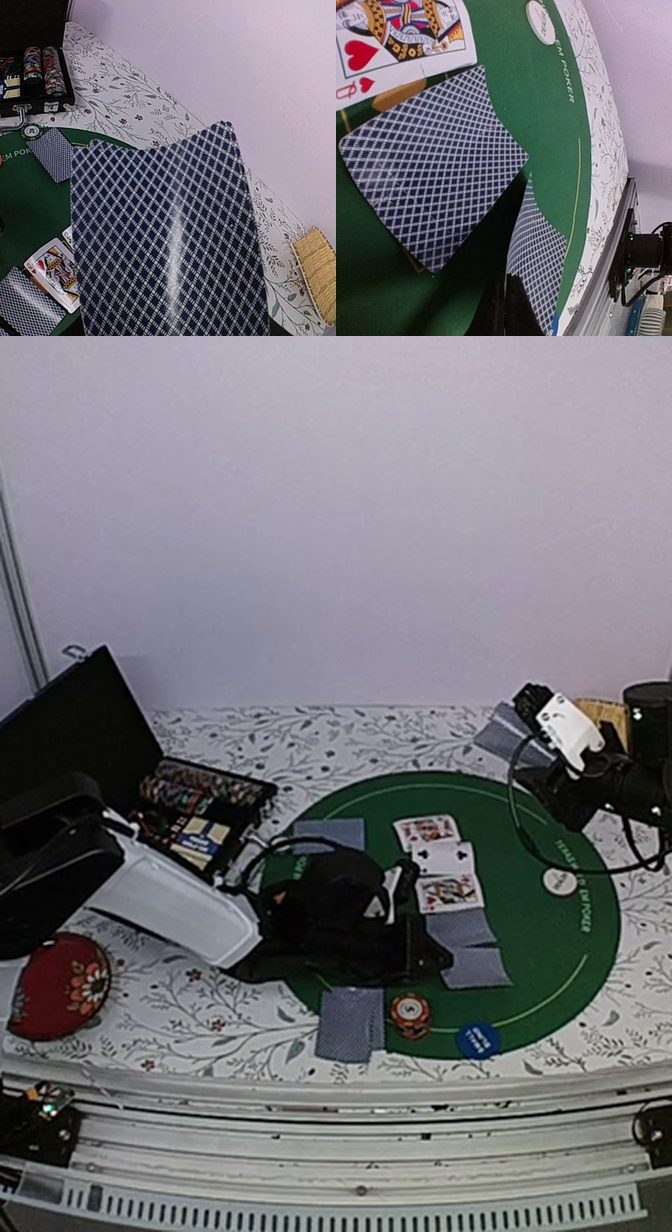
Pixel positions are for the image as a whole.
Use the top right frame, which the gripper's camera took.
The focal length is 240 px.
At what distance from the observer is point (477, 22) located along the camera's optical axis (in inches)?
5.01

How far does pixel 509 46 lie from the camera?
152mm

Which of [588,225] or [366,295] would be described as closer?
[366,295]

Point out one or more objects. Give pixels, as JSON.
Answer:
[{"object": "card", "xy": [536, 258]}]

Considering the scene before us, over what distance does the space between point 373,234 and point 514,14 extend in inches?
7.02

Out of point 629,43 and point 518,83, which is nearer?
point 518,83

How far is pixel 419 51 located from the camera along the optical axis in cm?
8.9

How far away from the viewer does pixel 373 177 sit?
0.075 meters

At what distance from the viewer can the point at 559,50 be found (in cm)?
22.2

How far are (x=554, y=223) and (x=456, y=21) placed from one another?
0.150 m

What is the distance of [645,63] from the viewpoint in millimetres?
416

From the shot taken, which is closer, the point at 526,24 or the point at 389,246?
the point at 389,246

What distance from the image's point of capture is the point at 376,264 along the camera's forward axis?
7.3 cm

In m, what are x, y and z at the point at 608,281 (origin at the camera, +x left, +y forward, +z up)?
(-0.153, 0.301, -0.167)

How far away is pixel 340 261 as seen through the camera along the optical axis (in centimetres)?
6.3

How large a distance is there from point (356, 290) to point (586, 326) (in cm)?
26.8

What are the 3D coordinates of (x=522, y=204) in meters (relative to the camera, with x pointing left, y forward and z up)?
(-0.011, 0.136, -0.021)

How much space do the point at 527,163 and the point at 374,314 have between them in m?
0.121
